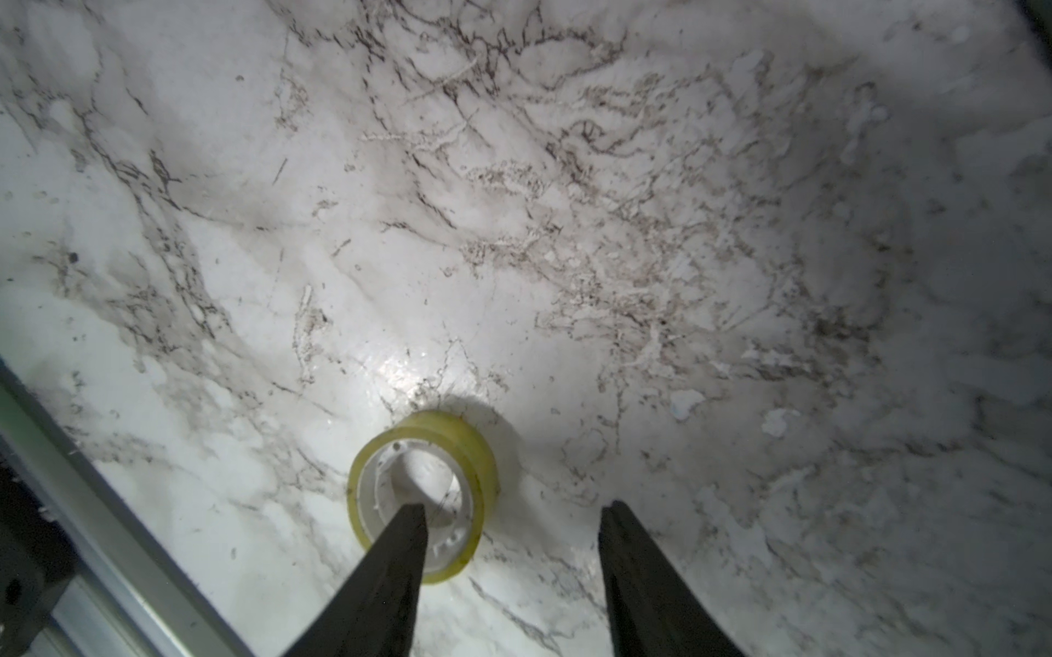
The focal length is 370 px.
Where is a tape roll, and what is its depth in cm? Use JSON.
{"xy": [400, 466], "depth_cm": 12.4}
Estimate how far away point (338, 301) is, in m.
0.128
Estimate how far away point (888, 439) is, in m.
0.101
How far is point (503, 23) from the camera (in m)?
0.118
